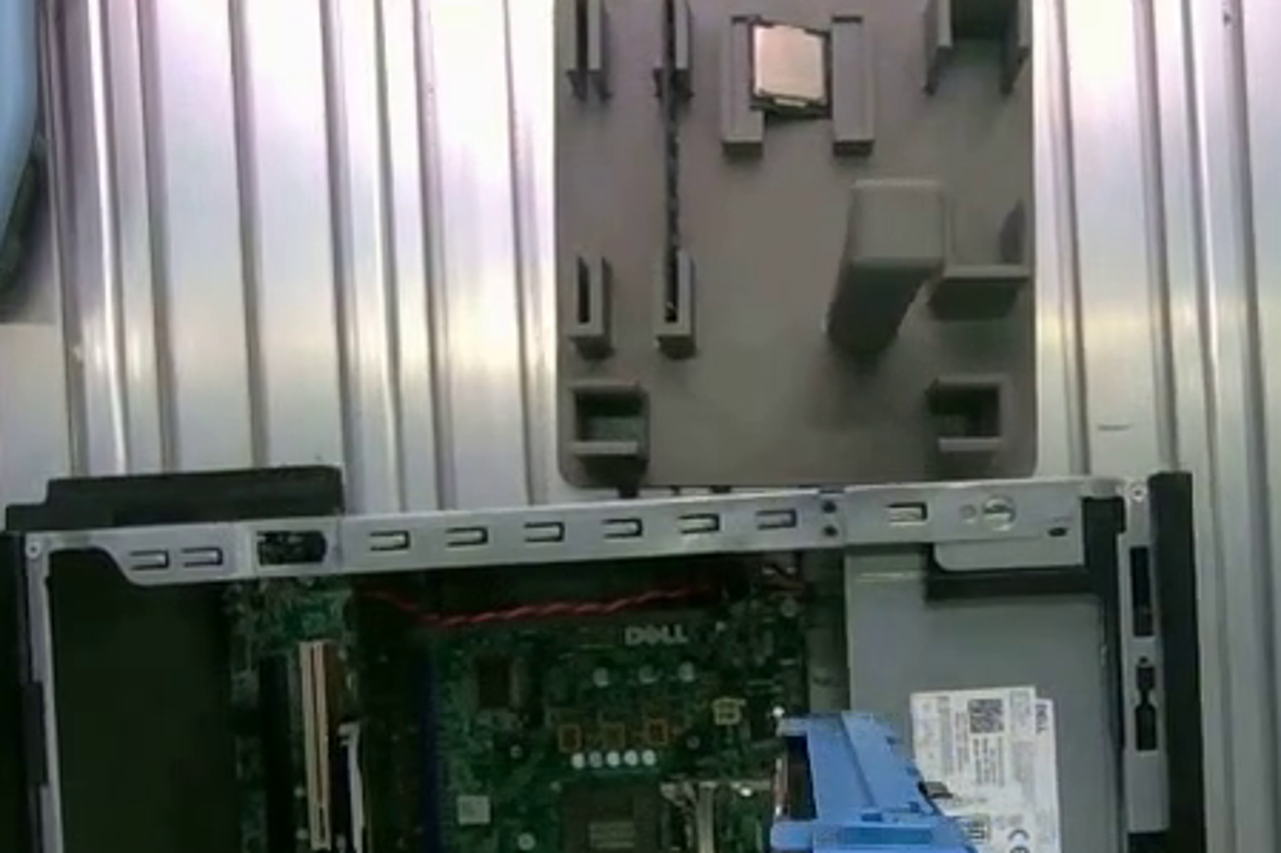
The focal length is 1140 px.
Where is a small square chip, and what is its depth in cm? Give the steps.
Pixel: (791, 72)
Edge pixels: (788, 27), (788, 109)
Apparent size = 109 − 27 = 82 px
Actual size ≈ 3.6 cm
Depth = focal length × actual size ÷ apparent size = 1140 × 3.6 ÷ 82 = 50.0 cm
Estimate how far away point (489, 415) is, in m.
0.50
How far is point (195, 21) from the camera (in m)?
0.49
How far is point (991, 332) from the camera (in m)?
0.49
